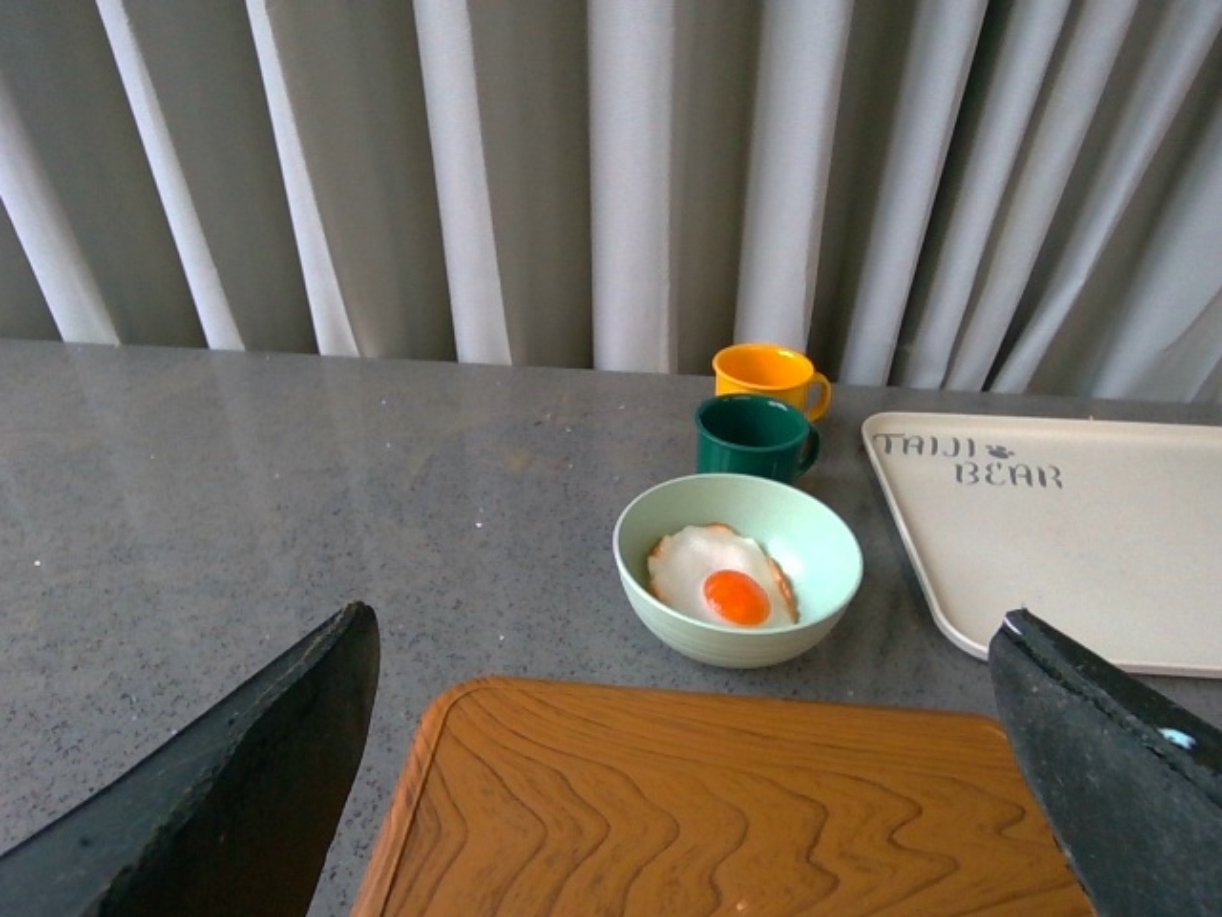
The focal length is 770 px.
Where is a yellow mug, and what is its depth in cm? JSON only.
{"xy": [774, 371], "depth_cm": 60.9}
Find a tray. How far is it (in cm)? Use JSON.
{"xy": [1083, 524], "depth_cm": 51.5}
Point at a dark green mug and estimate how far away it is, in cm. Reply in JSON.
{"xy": [774, 453], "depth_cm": 46.9}
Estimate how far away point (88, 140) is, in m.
0.665
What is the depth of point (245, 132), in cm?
64.6
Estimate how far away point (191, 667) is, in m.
0.403
